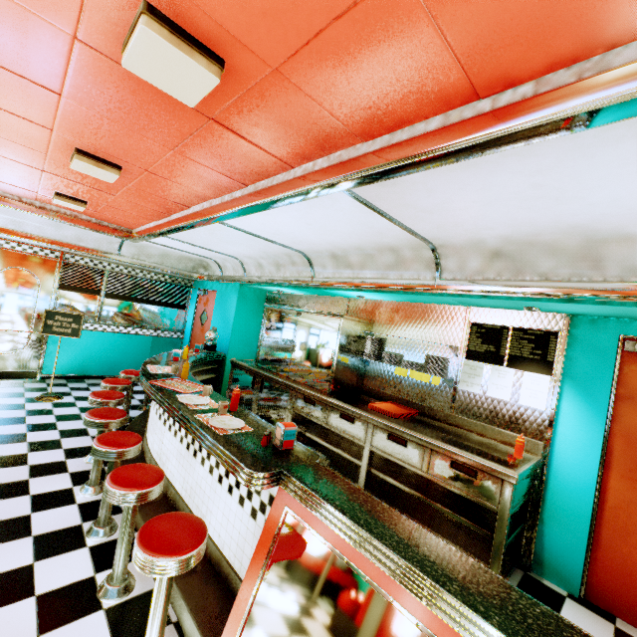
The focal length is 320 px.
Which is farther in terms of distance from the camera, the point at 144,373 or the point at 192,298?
the point at 192,298

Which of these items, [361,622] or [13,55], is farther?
[13,55]

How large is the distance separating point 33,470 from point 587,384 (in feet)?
19.3

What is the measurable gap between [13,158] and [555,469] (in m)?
6.30

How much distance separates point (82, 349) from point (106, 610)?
20.9 feet

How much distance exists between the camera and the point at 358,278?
4.21 metres

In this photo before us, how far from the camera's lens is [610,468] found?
9.77 ft

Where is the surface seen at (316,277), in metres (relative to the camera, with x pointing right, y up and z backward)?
(-0.04, 0.62, -4.82)

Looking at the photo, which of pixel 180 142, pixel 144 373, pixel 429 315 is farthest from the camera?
pixel 429 315

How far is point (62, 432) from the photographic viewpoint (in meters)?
4.48

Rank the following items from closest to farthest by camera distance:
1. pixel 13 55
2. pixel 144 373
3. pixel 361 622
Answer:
pixel 361 622
pixel 13 55
pixel 144 373

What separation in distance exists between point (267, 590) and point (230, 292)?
585cm

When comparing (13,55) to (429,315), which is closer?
(13,55)

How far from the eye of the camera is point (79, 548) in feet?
8.42

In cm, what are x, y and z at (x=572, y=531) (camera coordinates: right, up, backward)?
(244, -205, -306)

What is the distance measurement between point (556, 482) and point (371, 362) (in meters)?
2.54

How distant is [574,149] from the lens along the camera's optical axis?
1.48 metres

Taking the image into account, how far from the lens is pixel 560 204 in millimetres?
2008

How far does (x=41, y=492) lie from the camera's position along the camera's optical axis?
3.16 metres

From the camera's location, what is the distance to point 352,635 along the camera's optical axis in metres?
1.44

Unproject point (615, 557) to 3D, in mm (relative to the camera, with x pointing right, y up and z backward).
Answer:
(2684, -2162, -2877)

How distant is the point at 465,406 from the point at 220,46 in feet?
13.2

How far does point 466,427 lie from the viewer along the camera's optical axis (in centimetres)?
380
